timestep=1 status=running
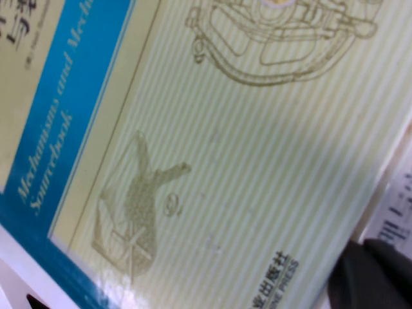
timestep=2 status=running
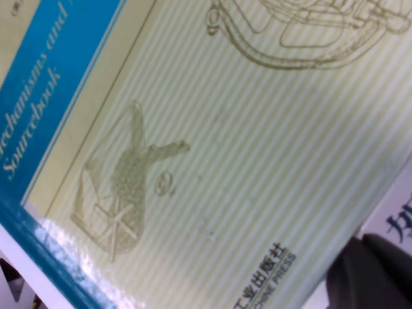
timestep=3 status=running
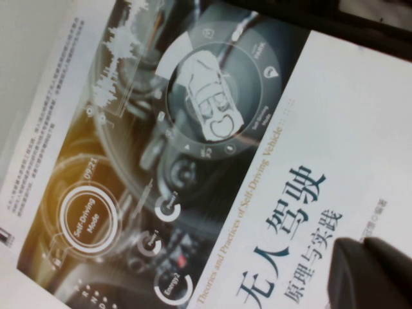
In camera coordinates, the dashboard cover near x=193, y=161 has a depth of 8 in.
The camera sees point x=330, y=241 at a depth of 7 in.
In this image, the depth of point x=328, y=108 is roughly 7 in.
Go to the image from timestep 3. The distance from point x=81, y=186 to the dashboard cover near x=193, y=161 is 3 in.
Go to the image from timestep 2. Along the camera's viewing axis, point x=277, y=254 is 4 in out.
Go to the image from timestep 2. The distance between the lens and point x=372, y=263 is 4 in.
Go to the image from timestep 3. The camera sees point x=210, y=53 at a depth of 8 in.
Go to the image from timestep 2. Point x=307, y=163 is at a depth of 4 in.
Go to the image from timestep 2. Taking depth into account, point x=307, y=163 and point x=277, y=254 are 1 in apart.
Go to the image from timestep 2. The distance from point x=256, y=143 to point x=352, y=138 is 1 in.
